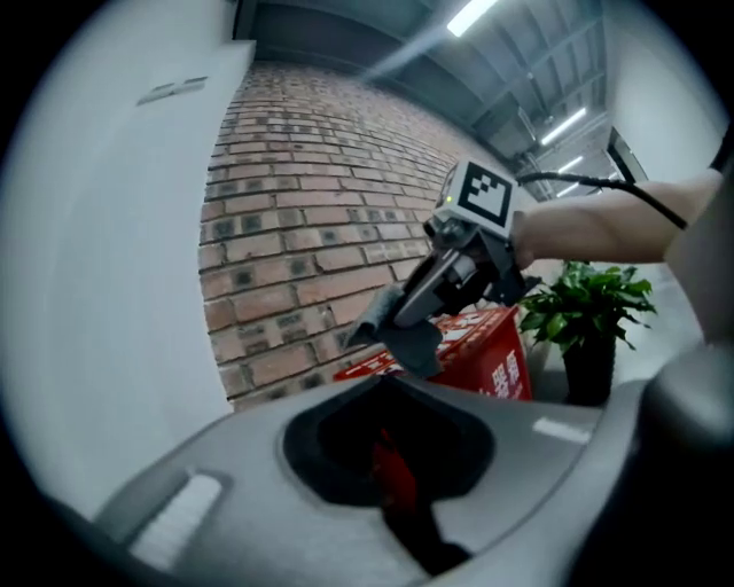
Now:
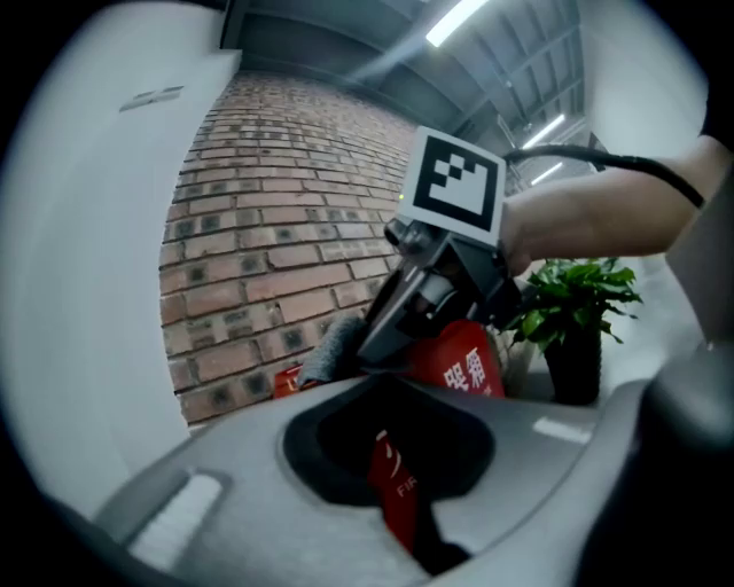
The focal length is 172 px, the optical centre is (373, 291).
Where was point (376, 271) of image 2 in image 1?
hidden
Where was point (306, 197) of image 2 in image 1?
[345, 196]
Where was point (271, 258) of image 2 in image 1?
[319, 261]
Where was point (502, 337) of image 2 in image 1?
[523, 336]
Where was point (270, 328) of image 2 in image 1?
[323, 331]
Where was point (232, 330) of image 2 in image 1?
[286, 334]
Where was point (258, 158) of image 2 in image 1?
[291, 154]
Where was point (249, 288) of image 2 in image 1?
[300, 291]
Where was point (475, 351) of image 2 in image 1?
[513, 353]
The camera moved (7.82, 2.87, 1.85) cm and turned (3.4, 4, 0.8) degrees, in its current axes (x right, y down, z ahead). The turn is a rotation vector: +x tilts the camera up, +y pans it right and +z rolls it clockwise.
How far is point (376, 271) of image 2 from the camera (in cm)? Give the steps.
In image 1: hidden, so can't triangulate
Estimated depth: about 48.1 cm
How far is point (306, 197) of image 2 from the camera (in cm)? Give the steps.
In image 1: (345, 196)
Lens distortion: too large to triangulate
Estimated depth: about 44.5 cm
